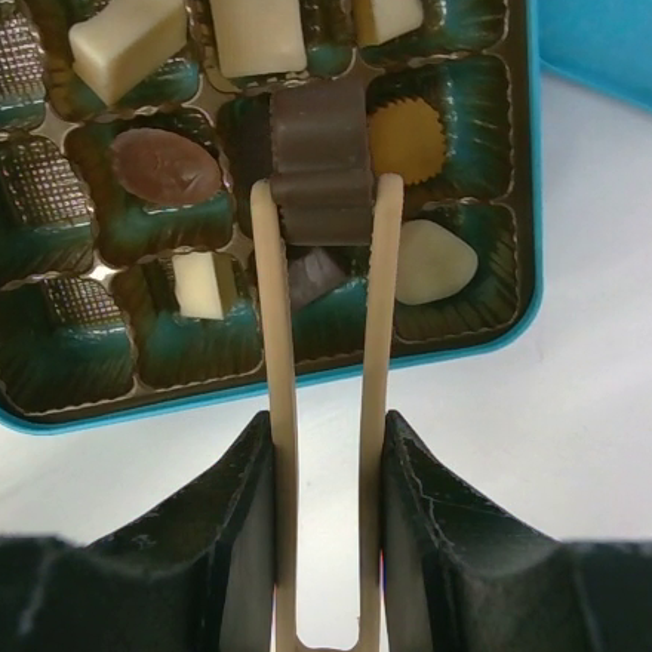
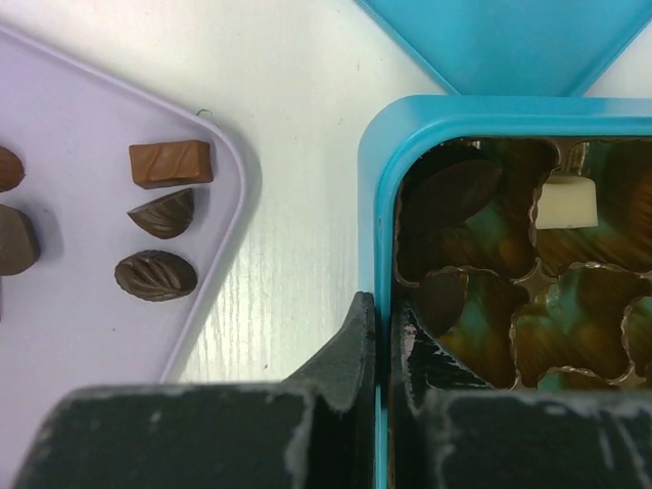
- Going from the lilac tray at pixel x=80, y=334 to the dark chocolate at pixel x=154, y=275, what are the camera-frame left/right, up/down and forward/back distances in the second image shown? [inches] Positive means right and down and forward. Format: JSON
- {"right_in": 1.8, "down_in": -1.2, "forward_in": -0.5}
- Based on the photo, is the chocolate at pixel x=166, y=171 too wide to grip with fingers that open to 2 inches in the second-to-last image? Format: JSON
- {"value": false}
